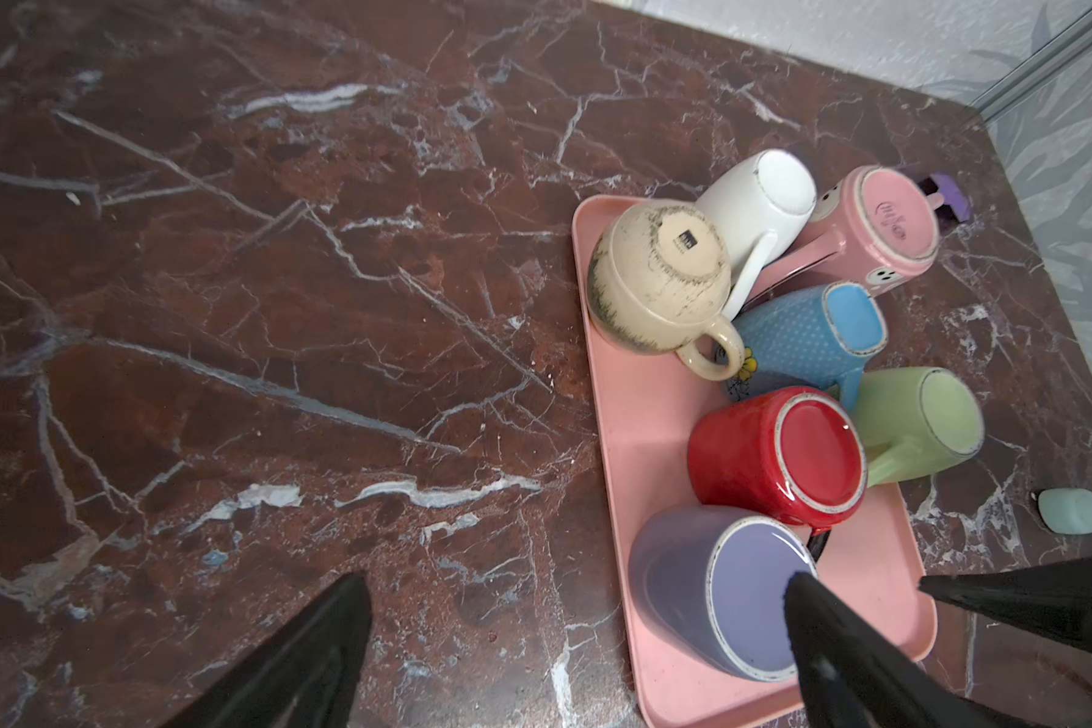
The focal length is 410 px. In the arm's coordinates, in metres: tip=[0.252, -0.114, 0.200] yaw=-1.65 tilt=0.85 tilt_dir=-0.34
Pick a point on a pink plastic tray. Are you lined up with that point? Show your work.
Pink plastic tray: pixel (654, 400)
Spot straight below the gripper: (492, 553)
Offset right in the picture ≈ 0.120 m
Offset up in the picture ≈ 0.104 m
Picture right, in the arm's axes = (cos(yaw), sin(yaw)) = (cos(-1.65), sin(-1.65)) = (-0.079, -0.997)
Picture up, in the arm's axes = (-sin(yaw), cos(yaw)) = (0.997, -0.079)
Move = offset right × picture right + offset up × picture up = 0.120 × (-0.079, -0.997) + 0.104 × (0.997, -0.079) = (0.094, -0.128) m
Goal = tip + move = (0.252, -0.114) + (0.094, -0.128) = (0.346, -0.242) m
Length of the move = √(0.094² + (-0.128)²) = 0.159 m
Lined up (within 0.02 m)? 0.159 ≥ 0.02, so no
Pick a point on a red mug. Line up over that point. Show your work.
Red mug: pixel (776, 453)
Spot straight below the gripper: (492, 553)
Offset right in the picture ≈ 0.156 m
Offset up in the picture ≈ 0.054 m
Picture right, in the arm's axes = (cos(yaw), sin(yaw)) = (cos(-1.65), sin(-1.65)) = (-0.079, -0.997)
Picture up, in the arm's axes = (-sin(yaw), cos(yaw)) = (0.997, -0.079)
Move = offset right × picture right + offset up × picture up = 0.156 × (-0.079, -0.997) + 0.054 × (0.997, -0.079) = (0.042, -0.160) m
Goal = tip + move = (0.252, -0.114) + (0.042, -0.160) = (0.294, -0.274) m
Length of the move = √(0.042² + (-0.160)²) = 0.165 m
Lined up to begin with (within 0.02 m)? 0.165 ≥ 0.02, so no
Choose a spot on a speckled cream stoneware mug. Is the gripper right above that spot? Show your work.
Speckled cream stoneware mug: pixel (658, 270)
Spot straight below the gripper: (492, 553)
Offset right in the picture ≈ 0.082 m
Offset up in the picture ≈ 0.156 m
Picture right, in the arm's axes = (cos(yaw), sin(yaw)) = (cos(-1.65), sin(-1.65)) = (-0.079, -0.997)
Picture up, in the arm's axes = (-sin(yaw), cos(yaw)) = (0.997, -0.079)
Move = offset right × picture right + offset up × picture up = 0.082 × (-0.079, -0.997) + 0.156 × (0.997, -0.079) = (0.149, -0.094) m
Goal = tip + move = (0.252, -0.114) + (0.149, -0.094) = (0.401, -0.208) m
Length of the move = √(0.149² + (-0.094)²) = 0.176 m
Lined up (within 0.02 m)? 0.176 ≥ 0.02, so no
